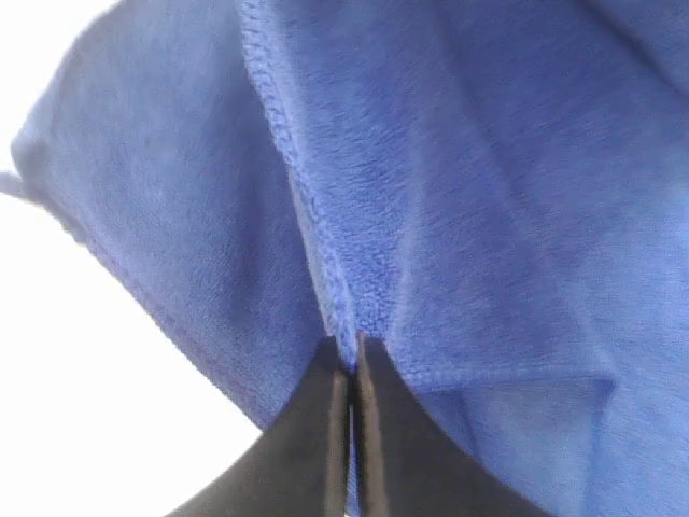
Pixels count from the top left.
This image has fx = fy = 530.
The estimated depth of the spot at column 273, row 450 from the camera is 7.4 cm.
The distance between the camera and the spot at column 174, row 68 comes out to 19.7 cm.
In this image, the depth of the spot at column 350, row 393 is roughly 9.4 cm.
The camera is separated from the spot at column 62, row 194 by 17.9 cm.
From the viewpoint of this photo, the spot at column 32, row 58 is 19.0 cm away.
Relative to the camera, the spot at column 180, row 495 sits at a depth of 19.4 cm.
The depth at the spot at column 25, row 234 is 18.7 cm.
